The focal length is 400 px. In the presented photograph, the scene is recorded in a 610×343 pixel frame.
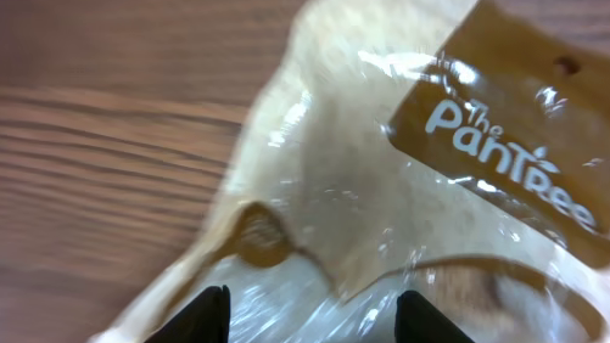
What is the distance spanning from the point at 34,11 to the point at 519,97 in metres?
0.191

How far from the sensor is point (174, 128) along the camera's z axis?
0.153 metres

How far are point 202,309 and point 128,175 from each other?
0.307 feet

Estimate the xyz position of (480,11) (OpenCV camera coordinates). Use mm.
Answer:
(61, -56, 134)

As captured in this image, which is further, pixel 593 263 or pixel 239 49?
pixel 239 49

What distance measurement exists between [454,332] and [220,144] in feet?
0.349

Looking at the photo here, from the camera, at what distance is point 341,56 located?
0.141 metres

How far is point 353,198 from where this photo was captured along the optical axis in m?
0.138

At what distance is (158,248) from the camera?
0.153 metres

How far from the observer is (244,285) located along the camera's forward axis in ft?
0.460

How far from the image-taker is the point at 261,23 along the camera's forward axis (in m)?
0.148

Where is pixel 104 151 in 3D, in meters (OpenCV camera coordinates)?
(-0.079, -0.008, 0.158)

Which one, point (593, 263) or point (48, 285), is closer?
point (593, 263)

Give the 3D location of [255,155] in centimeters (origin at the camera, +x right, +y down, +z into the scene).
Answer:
(-1.8, -0.6, 14.4)

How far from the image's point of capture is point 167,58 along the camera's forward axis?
15.4 centimetres

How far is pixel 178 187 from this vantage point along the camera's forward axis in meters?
0.152

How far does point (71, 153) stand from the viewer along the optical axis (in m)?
0.160

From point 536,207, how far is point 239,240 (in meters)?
0.100

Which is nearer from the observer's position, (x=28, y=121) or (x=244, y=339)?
(x=244, y=339)

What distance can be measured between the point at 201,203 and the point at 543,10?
0.140 metres
